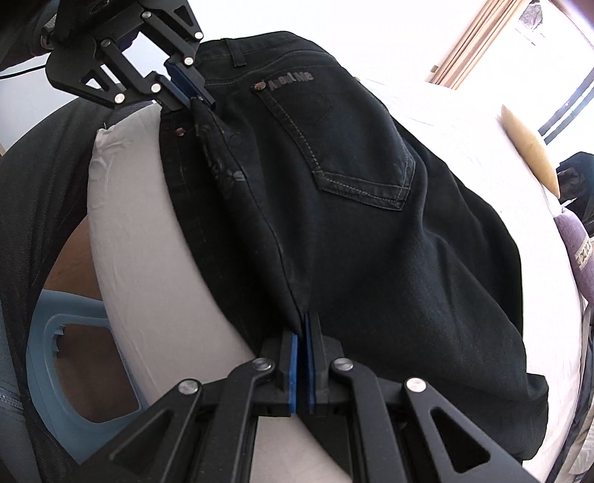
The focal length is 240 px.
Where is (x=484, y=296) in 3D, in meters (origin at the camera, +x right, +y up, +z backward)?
(0.146, -0.040, -0.138)

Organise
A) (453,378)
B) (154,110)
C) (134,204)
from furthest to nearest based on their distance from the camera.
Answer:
(154,110) > (134,204) > (453,378)

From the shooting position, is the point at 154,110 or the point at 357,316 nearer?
the point at 357,316

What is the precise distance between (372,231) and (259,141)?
9.4 cm

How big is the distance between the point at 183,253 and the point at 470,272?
203 mm

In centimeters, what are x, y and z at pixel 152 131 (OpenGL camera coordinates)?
(-12.8, 10.0, -16.6)

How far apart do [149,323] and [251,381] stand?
0.092 m

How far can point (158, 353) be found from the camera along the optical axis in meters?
0.111

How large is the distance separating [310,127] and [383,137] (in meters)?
0.054

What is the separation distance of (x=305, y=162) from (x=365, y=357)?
4.67 inches

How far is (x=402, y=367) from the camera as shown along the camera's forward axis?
11.0cm

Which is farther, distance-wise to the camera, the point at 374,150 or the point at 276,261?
the point at 374,150

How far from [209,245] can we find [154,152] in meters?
0.103

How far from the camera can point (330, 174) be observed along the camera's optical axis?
142mm

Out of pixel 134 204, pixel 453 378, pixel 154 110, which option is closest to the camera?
pixel 453 378

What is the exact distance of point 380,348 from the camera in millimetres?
112

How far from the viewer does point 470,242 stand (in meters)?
0.158

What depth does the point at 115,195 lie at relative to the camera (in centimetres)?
14.2

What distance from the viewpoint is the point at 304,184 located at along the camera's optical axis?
137mm

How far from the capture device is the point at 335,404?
0.194 ft

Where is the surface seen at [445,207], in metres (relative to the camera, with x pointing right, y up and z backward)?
(0.122, 0.030, -0.166)

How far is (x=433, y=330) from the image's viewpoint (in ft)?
0.380
